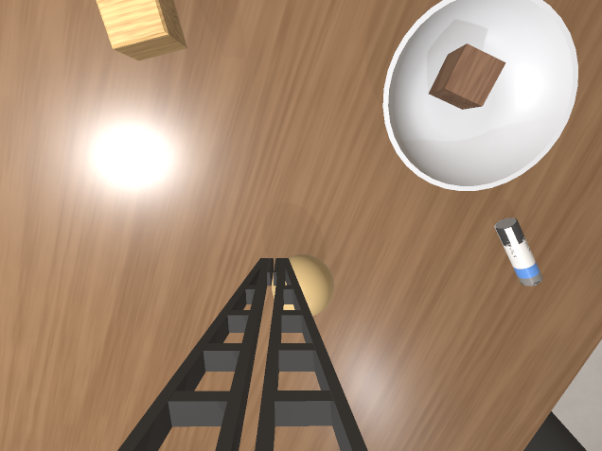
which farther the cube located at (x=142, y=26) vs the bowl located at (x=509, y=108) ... bowl
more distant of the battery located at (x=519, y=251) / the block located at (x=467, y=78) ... battery
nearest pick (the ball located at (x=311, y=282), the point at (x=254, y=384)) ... ball located at (x=311, y=282)
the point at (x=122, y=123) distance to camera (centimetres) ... 21.8
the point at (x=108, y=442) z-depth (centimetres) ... 29.0
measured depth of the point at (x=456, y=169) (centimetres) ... 21.0
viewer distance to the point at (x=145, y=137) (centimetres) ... 22.0
